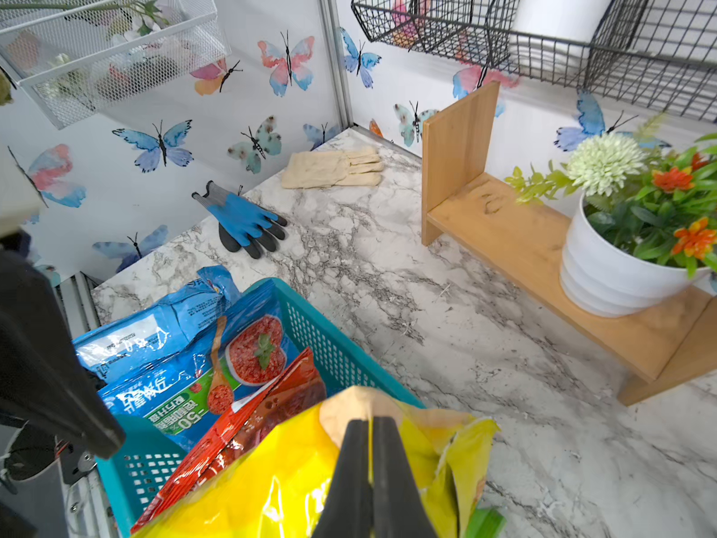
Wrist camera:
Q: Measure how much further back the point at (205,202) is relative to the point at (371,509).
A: Looks like 601 millimeters.
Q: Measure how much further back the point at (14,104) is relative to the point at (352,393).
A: Looks like 370 millimeters.
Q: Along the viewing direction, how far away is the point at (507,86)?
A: Around 503 millimeters.
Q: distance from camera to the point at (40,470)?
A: 406 millimeters or so.
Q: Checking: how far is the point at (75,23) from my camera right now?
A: It's roughly 424 millimeters from the lens.
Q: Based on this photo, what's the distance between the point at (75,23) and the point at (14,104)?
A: About 173 millimeters, straight-line.
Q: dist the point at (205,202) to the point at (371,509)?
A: That's roughly 714 millimeters.
